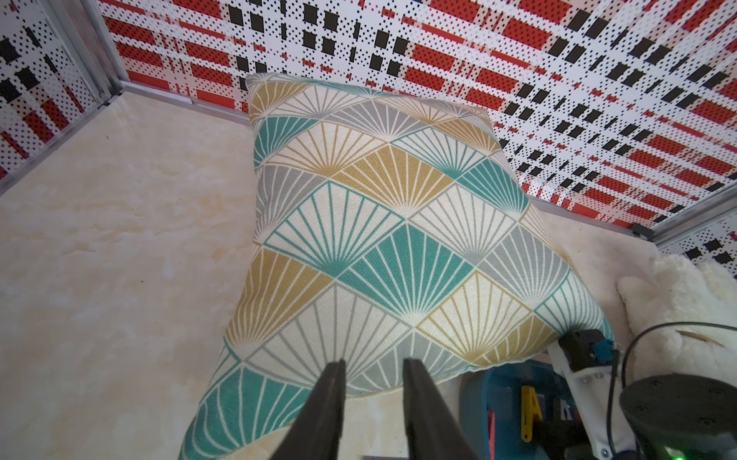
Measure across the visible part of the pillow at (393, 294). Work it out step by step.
Physical size: about 34.3 cm
Edge pixels: (248, 269), (597, 329)
Size in pixels = sqrt((597 - 248)^2 + (329 - 269)^2) = 354 px
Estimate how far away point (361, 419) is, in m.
0.276
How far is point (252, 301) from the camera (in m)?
0.192
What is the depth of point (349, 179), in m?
0.226
